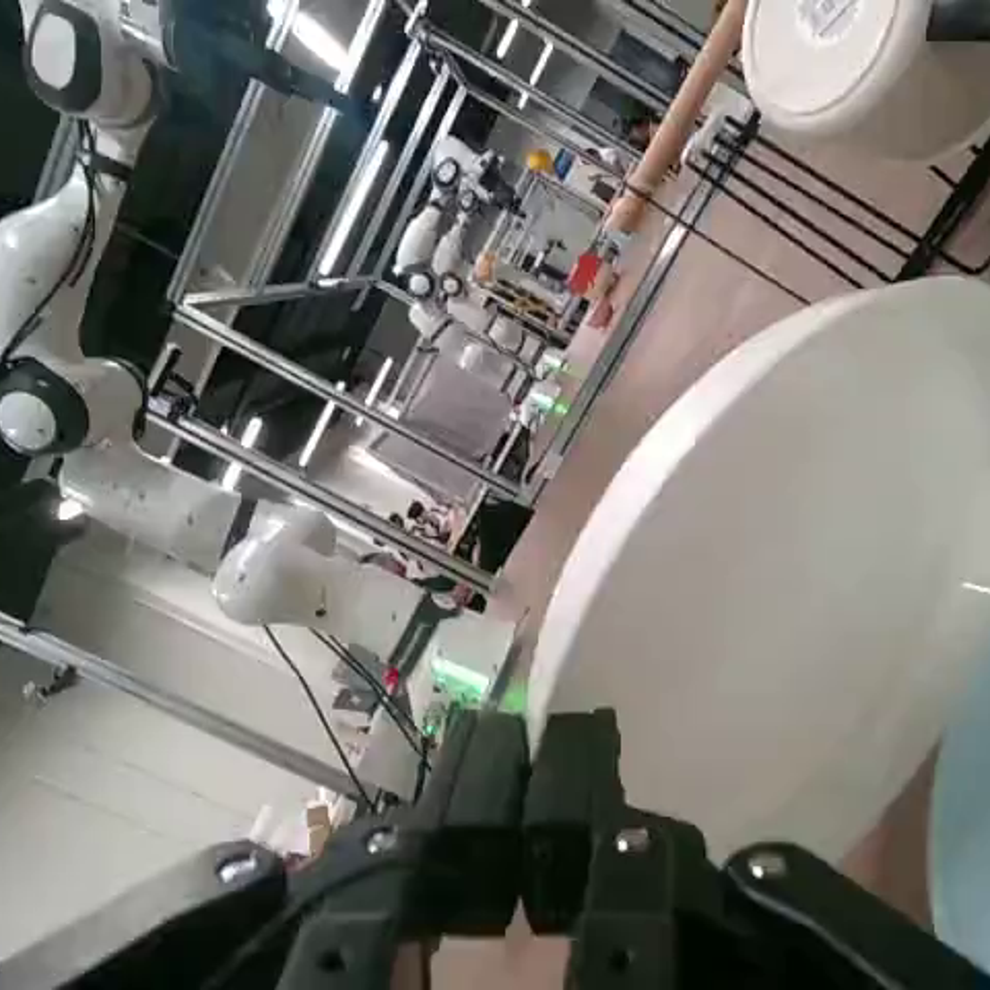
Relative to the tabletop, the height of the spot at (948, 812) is 0.028 metres.
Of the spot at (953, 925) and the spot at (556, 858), the spot at (953, 925) is lower.
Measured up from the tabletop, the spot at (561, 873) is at 0.143 metres.
